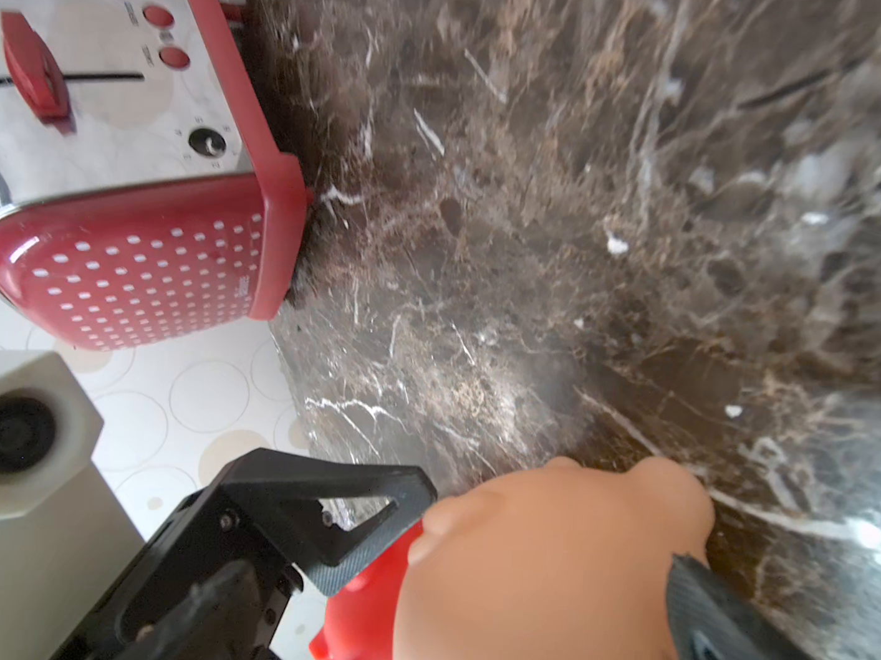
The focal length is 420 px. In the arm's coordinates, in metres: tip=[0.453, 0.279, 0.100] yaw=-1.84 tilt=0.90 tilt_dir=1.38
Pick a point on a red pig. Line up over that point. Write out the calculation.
Red pig: at (363, 632)
Going straight down, the gripper lands at: (662, 423)
Gap right in the image ≈ -0.085 m
Gap up in the image ≈ -0.148 m
Image right, in the arm's axes = (cos(yaw), sin(yaw)) = (cos(-1.84), sin(-1.84)) = (-0.266, -0.964)
Image up, in the arm's axes = (-sin(yaw), cos(yaw)) = (0.964, -0.266)
Move = gap right * image right + gap up * image up = -0.085 * (-0.266, -0.964) + (-0.148) * (0.964, -0.266) = (-0.120, 0.121) m
New position = tip + move = (0.453, 0.279) + (-0.120, 0.121) = (0.333, 0.400) m
Length of the move = sqrt((-0.120)^2 + 0.121^2) = 0.170 m
Already lined up (within 0.02 m)? 0.170 >= 0.02, so no
